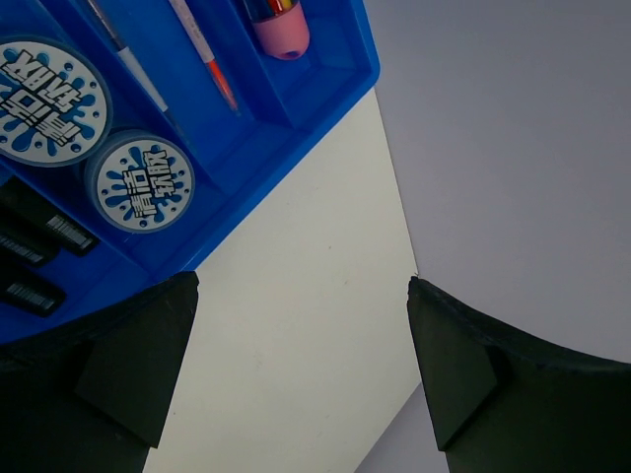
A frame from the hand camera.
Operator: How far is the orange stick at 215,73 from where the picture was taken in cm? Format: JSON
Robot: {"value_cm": 31.3}
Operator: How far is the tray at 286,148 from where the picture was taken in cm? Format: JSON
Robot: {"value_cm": 31.3}
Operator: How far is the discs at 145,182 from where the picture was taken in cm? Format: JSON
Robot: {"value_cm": 24.2}
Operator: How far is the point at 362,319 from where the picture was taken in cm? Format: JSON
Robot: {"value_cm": 64.5}
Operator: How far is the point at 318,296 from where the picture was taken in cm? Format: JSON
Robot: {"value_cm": 53.7}
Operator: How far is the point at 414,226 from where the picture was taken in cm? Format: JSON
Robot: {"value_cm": 62.2}
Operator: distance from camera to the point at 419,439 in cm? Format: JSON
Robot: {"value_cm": 90.8}
